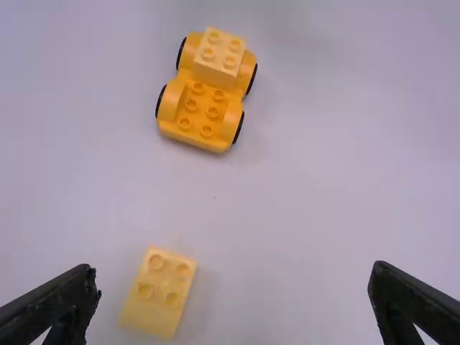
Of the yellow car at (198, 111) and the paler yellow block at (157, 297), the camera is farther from the yellow car.
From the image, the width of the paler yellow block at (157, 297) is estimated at 3.0 cm.
